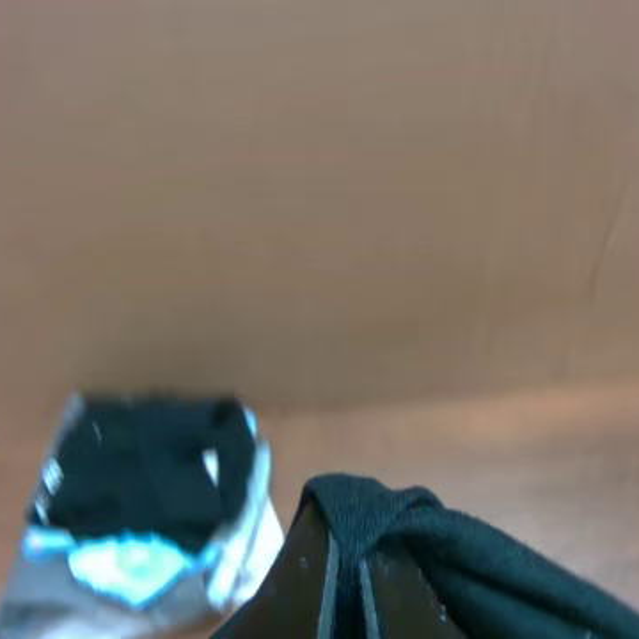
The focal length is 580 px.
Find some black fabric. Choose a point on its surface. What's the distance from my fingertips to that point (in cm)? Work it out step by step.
Where the fingertips would meet: pixel (344, 525), depth ≈ 9.5 cm
Black fabric: pixel (137, 487), depth ≈ 59.6 cm
Ahead = object depth - fingertip depth = 59.6 - 9.5 = 50.1 cm
Right of the fingertips ≈ -22.0 cm
Down from the fingertips ≈ 13.8 cm
Straight-line distance = sqrt(ahead^2 + right^2 + down^2) = sqrt(50.1^2 + (-22.0)^2 + 13.8^2) = 56.4 cm
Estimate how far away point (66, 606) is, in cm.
55.5
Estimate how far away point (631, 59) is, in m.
0.509
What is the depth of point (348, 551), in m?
0.075
